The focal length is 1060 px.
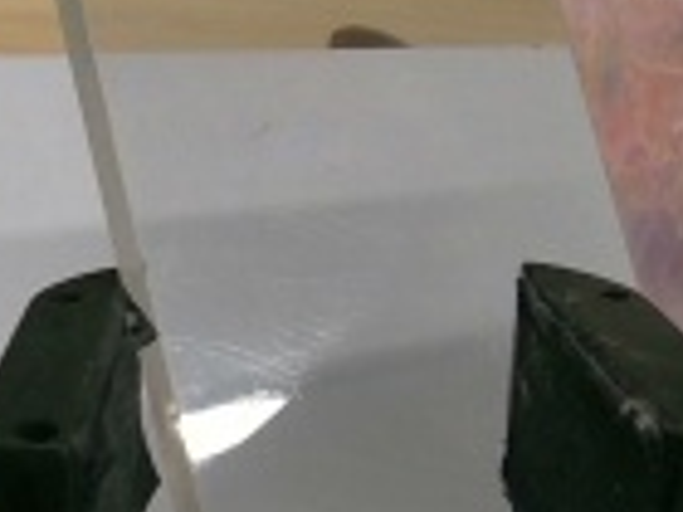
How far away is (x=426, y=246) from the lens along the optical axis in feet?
0.417

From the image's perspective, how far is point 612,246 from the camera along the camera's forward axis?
14.7 centimetres

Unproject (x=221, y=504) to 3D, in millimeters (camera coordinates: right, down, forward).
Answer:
(-12, 24, 100)

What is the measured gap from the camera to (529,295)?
10.4 centimetres

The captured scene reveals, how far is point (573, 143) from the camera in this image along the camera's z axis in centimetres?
14.9

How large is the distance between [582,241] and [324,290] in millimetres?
44

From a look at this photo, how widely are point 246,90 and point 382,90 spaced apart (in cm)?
2.0

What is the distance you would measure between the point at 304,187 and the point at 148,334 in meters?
0.027

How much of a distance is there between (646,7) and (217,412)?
0.334 ft

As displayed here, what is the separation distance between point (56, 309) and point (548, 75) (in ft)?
0.264

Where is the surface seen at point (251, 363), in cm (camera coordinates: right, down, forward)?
(-0.9, 1.1, 10.8)

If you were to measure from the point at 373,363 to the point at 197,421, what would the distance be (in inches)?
0.90

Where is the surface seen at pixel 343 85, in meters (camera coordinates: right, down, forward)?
(0.000, -0.020, 0.127)

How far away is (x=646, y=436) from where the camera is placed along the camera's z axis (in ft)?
0.262

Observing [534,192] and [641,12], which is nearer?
[534,192]

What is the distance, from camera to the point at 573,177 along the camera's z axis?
0.146 meters

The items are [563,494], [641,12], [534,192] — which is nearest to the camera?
[563,494]

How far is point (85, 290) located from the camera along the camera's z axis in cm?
10.5

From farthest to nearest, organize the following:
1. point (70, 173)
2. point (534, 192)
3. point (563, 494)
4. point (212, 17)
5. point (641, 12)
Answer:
point (70, 173)
point (641, 12)
point (534, 192)
point (212, 17)
point (563, 494)

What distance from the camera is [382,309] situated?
0.120 meters

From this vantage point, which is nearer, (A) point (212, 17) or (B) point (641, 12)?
(A) point (212, 17)

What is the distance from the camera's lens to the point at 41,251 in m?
0.271
